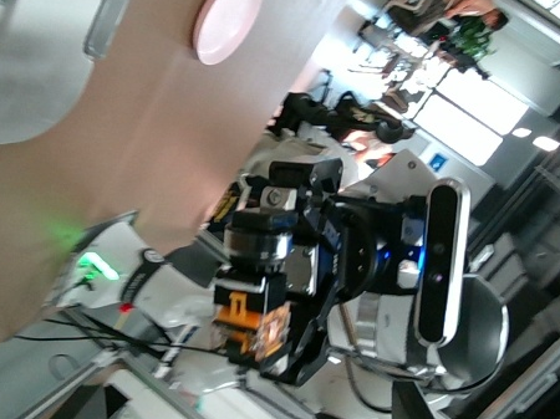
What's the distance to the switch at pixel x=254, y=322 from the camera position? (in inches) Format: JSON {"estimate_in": 9.8}
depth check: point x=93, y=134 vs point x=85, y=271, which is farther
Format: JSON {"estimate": "point x=85, y=271"}
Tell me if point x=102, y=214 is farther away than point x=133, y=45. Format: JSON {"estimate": true}
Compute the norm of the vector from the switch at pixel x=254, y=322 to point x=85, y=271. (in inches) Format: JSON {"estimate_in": 34.1}
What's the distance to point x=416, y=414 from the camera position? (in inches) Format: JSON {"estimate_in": 4.9}
